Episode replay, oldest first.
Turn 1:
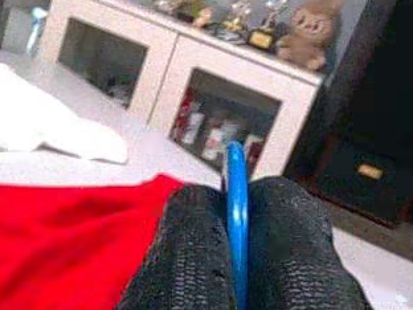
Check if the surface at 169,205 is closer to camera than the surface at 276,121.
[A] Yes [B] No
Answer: [A] Yes
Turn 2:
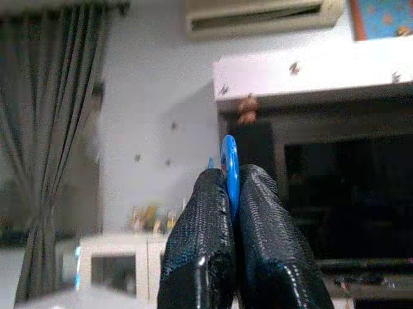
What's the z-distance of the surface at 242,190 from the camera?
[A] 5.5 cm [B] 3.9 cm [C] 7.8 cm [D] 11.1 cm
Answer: [C] 7.8 cm
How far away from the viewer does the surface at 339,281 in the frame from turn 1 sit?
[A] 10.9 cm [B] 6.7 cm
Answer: [B] 6.7 cm
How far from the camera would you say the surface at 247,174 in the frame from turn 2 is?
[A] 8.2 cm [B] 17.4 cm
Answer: [A] 8.2 cm
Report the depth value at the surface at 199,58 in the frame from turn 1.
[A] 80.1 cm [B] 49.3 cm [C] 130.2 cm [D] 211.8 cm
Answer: [C] 130.2 cm
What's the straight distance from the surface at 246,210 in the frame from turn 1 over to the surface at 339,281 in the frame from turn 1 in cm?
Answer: 2.1 cm.
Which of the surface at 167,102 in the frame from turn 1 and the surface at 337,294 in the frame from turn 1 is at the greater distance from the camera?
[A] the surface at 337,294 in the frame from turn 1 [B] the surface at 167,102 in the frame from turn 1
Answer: [B] the surface at 167,102 in the frame from turn 1
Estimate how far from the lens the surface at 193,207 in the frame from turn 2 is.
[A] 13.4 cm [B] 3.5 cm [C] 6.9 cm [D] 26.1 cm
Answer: [C] 6.9 cm
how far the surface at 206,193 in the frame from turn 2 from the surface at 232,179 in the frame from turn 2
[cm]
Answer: 1.1 cm.
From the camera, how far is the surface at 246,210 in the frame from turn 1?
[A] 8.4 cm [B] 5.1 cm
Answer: [A] 8.4 cm
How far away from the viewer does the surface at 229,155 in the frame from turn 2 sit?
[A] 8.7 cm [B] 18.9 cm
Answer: [A] 8.7 cm
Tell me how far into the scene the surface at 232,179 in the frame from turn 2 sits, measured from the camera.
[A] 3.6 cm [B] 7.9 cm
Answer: [B] 7.9 cm
